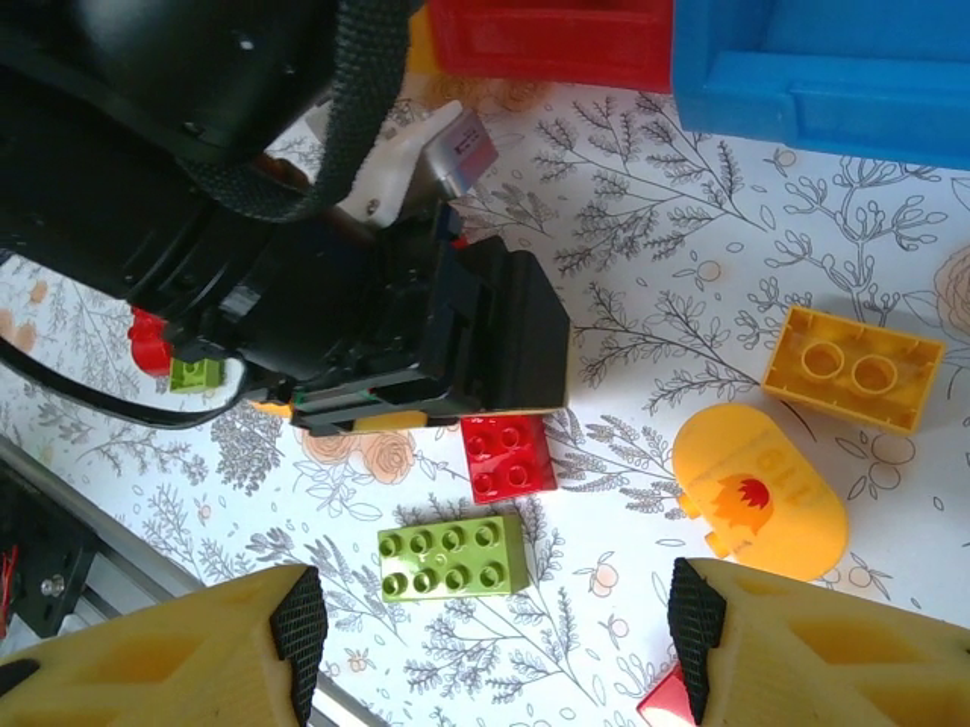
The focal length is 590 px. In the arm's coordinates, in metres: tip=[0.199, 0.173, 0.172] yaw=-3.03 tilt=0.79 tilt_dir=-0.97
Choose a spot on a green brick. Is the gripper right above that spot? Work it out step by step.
Green brick: at (459, 559)
Spot straight below the gripper: (668, 538)
Gap right in the image ≈ -0.083 m
Gap up in the image ≈ -0.009 m
Image right, in the arm's axes = (cos(yaw), sin(yaw)) = (cos(-3.03), sin(-3.03)) = (-0.994, -0.111)
Image up, in the arm's axes = (-sin(yaw), cos(yaw)) = (0.111, -0.994)
Move = gap right × image right + gap up × image up = -0.083 × (-0.994, -0.111) + (-0.009) × (0.111, -0.994) = (0.082, 0.018) m
New position = tip + move = (0.199, 0.173) + (0.082, 0.018) = (0.281, 0.191) m
Length of the move = √(0.082² + 0.018²) = 0.084 m
Lined up (within 0.02 m)? 0.084 ≥ 0.02, so no
